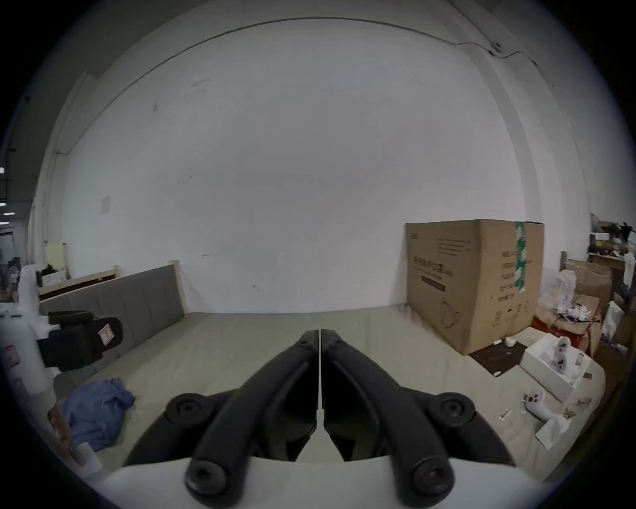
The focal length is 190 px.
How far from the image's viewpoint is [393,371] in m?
0.52

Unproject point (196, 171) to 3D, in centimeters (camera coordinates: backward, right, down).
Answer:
(-101.2, -81.1, -55.8)

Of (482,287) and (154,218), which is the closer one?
(482,287)

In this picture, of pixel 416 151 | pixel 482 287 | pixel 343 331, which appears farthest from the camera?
pixel 416 151

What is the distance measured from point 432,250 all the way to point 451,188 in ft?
1.95

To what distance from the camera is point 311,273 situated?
1.08 m

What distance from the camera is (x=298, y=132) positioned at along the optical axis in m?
0.98

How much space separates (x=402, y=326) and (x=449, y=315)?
240mm

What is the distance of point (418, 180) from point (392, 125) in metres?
0.40

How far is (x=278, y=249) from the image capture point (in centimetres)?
107.0

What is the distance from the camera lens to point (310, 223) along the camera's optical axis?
1.05 m

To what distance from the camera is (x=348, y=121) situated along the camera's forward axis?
3.153 feet

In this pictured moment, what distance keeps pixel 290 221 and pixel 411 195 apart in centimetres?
74.6

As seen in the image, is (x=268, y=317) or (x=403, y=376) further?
(x=268, y=317)

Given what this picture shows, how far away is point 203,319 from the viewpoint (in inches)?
39.31

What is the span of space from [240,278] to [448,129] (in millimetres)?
1769

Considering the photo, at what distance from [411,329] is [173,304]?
4.611 ft

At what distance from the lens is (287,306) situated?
1.11 m

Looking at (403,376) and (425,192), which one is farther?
(425,192)

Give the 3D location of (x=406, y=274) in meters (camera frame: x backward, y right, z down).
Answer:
(-1.077, 0.544, 0.119)

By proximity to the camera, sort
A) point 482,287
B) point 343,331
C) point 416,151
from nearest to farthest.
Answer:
point 482,287 → point 343,331 → point 416,151

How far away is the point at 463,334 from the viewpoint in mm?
522

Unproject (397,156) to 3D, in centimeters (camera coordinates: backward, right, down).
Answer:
(-98.5, 48.9, -59.8)
